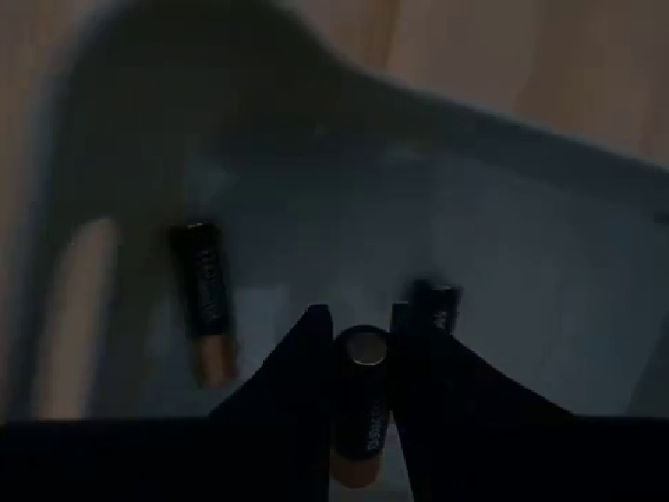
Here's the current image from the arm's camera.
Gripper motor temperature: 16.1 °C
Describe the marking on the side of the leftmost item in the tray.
Pale lettering running lengthwise.
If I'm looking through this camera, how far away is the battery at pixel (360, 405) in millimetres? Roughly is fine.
89
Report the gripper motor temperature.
The gripper motor temperature is 16.1 °C.
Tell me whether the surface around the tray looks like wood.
Yes, it does.
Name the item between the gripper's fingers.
A black and copper battery.
